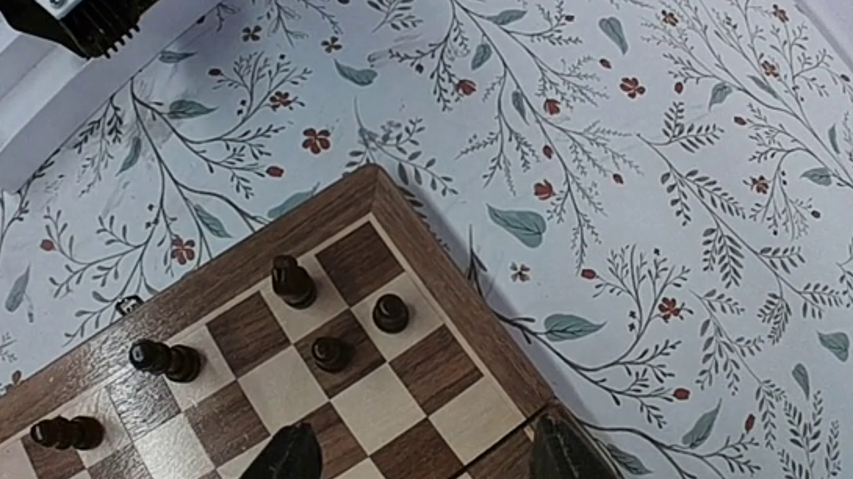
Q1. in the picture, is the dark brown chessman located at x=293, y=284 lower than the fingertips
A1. Nope.

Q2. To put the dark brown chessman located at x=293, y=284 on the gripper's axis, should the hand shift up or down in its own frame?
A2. In the gripper's own frame, pointing straight at the dark brown chessman located at x=293, y=284 requires the gripper to move down.

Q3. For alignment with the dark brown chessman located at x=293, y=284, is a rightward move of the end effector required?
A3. nope

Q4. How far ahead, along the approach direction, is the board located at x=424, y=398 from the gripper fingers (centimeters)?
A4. The gripper's remaining advance to be level with the board located at x=424, y=398 is 9 centimeters.

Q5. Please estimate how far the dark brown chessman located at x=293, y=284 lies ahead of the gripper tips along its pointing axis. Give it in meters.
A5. Projected onto the approach axis, the distance from the fingertips to the dark brown chessman located at x=293, y=284 comes to 0.11 meters.

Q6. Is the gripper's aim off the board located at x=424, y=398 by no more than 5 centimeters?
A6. nope

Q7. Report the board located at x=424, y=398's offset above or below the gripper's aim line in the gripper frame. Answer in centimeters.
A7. The TCP, moving up or down in the end effector's frame to center on the board located at x=424, y=398, needs to go 9 centimeters down.

